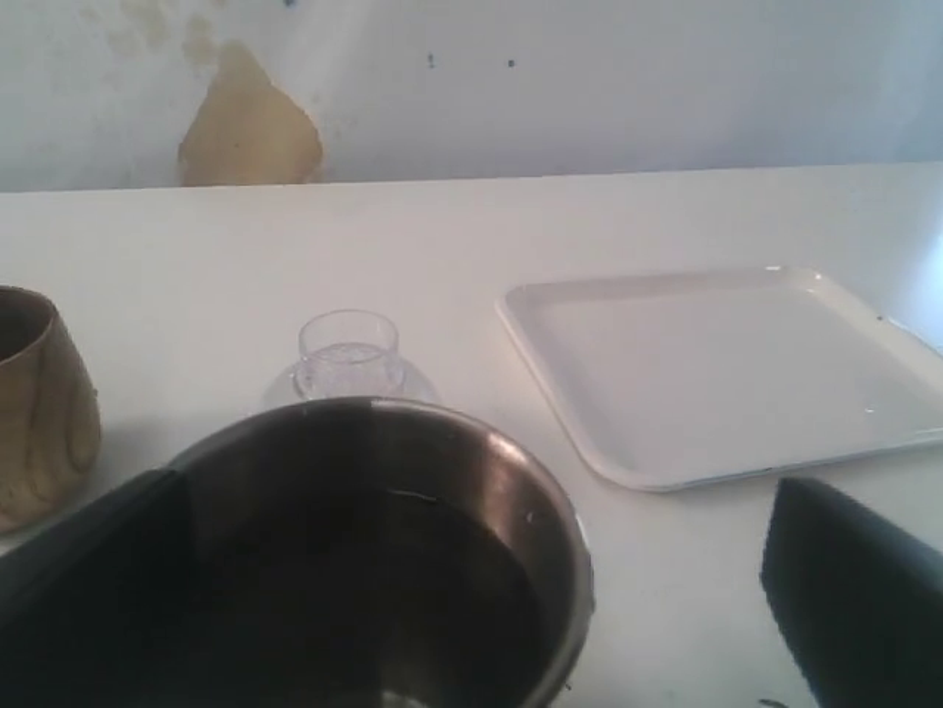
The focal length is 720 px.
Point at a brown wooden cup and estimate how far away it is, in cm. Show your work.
Position in the image: (37, 407)
Endpoints: (50, 301), (50, 512)
Apparent size = 512 − 301 = 211 px
Real size ≈ 8.0 cm
Distance = focal length × real size / apparent size = 720 × 8.0 / 211 = 27.3 cm
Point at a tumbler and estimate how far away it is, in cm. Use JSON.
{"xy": [349, 354], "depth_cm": 29.0}
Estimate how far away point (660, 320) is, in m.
0.450
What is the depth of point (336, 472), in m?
0.165
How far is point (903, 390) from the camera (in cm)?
40.6
